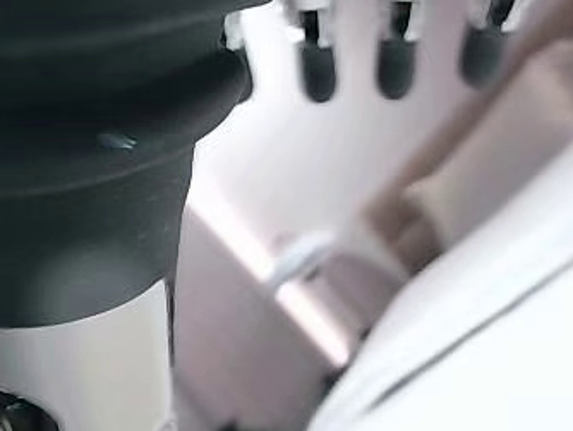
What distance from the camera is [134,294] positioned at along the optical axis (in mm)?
81

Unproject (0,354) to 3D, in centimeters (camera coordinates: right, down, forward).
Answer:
(-4.1, 2.0, 8.0)

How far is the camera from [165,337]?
0.089 metres

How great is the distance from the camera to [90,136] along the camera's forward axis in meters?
0.062

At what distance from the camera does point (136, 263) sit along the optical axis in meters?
0.079

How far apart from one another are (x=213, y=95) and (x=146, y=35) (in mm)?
11

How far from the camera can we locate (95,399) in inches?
3.33

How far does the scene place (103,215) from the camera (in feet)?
0.239

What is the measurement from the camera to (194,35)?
0.066 m

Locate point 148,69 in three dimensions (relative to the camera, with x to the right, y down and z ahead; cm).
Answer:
(-1.6, -1.7, 6.4)

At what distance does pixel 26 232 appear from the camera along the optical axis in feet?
0.233

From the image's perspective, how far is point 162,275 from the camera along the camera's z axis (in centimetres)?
8.3

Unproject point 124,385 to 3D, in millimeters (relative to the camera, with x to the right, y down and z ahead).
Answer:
(-25, 27, 86)
